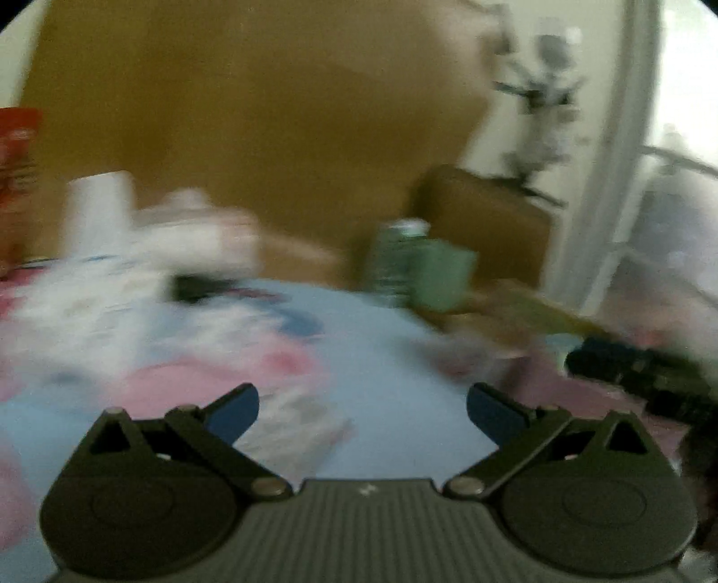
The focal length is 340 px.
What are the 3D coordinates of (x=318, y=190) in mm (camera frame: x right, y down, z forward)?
(-70, -169, 455)

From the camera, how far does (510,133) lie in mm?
512

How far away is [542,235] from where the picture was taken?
0.604 m

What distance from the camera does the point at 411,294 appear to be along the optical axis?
0.524m

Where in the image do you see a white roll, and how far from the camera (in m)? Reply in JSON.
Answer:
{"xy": [99, 211], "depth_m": 0.162}

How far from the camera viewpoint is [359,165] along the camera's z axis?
45.5cm

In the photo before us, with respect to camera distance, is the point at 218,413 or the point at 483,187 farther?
the point at 483,187

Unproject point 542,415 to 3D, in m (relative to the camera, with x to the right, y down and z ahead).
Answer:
(0.053, 0.033, 0.089)

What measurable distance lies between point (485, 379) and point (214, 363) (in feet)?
0.812

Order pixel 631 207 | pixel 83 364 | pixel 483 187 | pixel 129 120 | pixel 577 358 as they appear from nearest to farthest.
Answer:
pixel 83 364 < pixel 577 358 < pixel 129 120 < pixel 483 187 < pixel 631 207

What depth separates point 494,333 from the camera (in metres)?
0.338

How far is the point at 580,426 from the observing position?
0.078 m

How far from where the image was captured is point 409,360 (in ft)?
1.124

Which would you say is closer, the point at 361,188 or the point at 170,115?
the point at 170,115

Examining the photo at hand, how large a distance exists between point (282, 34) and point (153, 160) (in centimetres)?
24.3

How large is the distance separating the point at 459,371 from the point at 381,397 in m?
0.094

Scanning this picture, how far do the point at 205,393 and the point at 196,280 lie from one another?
163 millimetres

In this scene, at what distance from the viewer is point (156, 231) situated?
11.63 inches
